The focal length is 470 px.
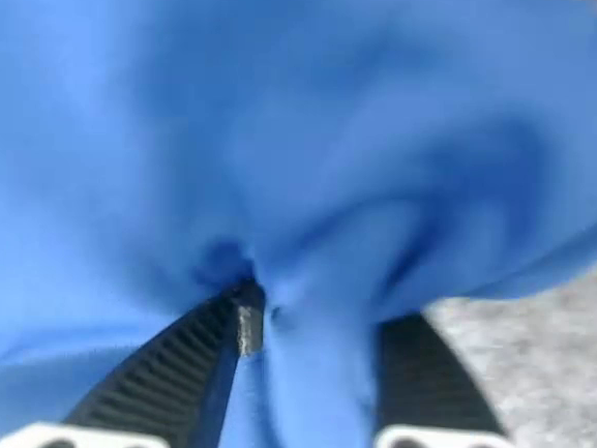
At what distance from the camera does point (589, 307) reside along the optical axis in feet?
0.372

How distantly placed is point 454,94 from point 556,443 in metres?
0.108

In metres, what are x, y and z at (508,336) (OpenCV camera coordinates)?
(0.053, 0.028, 0.118)

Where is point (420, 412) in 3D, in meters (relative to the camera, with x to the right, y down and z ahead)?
(0.022, 0.034, 0.084)

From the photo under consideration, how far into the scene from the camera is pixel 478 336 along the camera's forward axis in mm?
118

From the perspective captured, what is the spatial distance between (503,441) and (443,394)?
0.013 m

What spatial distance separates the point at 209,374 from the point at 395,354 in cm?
3.9

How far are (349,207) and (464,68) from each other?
3.6 cm

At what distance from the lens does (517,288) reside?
0.107 m

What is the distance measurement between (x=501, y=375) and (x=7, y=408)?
0.441ft

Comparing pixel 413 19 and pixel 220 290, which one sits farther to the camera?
pixel 220 290

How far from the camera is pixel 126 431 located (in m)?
0.080

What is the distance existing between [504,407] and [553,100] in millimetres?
85

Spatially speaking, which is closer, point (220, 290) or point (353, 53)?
point (353, 53)

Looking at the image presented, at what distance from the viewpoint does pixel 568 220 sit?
0.322 ft

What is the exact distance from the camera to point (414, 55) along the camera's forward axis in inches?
3.43

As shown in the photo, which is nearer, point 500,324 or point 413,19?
point 413,19

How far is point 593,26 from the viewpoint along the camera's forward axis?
0.082m

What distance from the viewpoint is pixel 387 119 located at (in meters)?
0.093

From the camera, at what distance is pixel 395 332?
106mm

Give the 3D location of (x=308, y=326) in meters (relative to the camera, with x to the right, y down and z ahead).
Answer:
(0.002, 0.025, 0.113)
